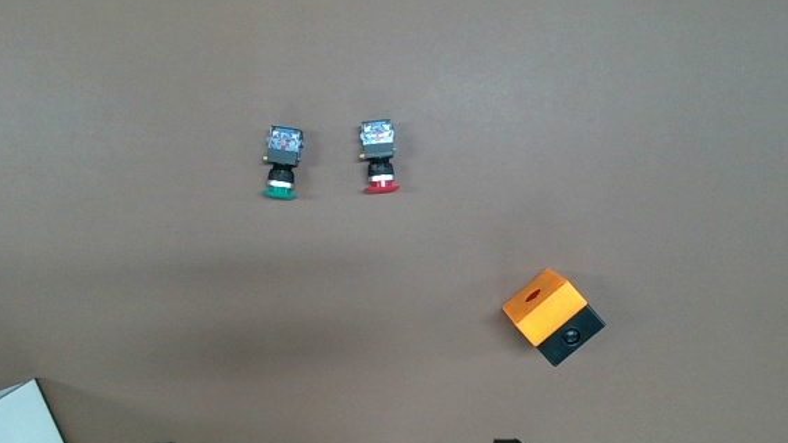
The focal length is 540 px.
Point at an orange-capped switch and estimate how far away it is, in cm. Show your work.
Location: (551, 314)
Edges: (527, 286), (579, 345)
Apparent span = sqrt((579 - 527)**2 + (345 - 286)**2) = 79 px
Physical span ~ 8.8 cm
Depth = focal length * physical span / apparent span = 540 * 8.8 / 79 = 60.2 cm
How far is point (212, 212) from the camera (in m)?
0.63
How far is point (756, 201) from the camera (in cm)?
61.1
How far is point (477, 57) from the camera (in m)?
0.59
